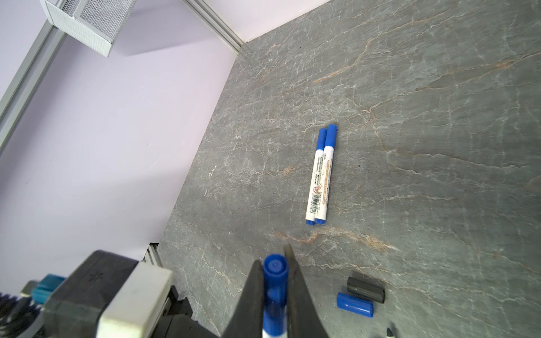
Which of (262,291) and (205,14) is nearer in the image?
(262,291)

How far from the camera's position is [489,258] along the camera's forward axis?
0.153 m

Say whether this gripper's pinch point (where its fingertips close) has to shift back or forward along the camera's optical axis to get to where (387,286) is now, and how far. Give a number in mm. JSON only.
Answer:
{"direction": "forward", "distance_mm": 96}

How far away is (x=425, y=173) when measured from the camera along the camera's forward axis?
0.200 m

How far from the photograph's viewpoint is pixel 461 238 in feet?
0.547

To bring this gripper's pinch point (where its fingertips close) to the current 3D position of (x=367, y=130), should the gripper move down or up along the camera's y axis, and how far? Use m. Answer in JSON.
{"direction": "up", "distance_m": 0.091}

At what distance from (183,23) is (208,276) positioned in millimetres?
664

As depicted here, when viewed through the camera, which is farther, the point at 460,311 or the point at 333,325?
the point at 333,325

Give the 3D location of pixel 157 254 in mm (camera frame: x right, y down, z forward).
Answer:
(-350, 260, 571)

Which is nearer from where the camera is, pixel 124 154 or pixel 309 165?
pixel 309 165

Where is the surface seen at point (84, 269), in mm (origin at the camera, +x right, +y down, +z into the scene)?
(-100, 52, 99)

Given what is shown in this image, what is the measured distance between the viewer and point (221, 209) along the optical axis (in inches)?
16.73

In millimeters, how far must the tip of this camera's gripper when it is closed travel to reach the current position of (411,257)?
167

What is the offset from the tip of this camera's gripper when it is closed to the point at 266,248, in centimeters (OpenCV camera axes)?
(-1.1, 8.0, 21.3)

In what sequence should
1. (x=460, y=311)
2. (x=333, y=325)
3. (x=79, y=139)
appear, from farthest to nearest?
(x=79, y=139)
(x=333, y=325)
(x=460, y=311)

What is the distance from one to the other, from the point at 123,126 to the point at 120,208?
22.5 cm

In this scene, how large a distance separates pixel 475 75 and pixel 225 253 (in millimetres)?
430

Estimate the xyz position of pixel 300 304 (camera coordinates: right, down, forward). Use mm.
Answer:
(9, 45, 64)

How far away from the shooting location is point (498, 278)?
14.7 cm

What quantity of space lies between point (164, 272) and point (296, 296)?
0.295ft

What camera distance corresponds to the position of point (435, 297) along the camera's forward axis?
0.543 ft

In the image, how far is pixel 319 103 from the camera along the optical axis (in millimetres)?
331

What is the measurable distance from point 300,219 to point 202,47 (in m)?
0.616

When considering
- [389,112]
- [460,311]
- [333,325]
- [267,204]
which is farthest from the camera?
[267,204]

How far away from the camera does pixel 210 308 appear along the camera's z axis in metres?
0.348

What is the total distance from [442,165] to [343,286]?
0.161 m

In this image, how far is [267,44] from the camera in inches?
21.18
